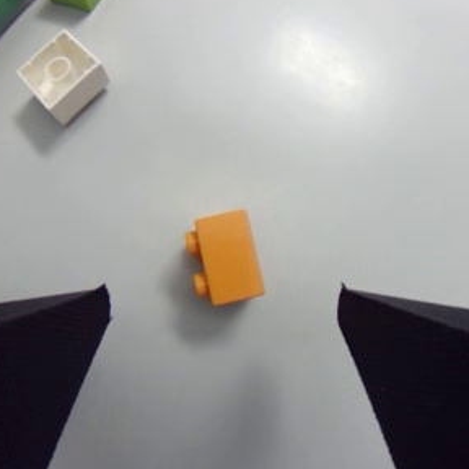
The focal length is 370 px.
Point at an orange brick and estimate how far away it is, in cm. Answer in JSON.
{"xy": [225, 256], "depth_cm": 12.9}
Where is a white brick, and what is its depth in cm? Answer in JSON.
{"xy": [64, 70], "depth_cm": 15.2}
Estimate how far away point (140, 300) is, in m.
0.15
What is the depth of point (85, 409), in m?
0.14
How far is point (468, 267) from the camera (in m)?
0.16
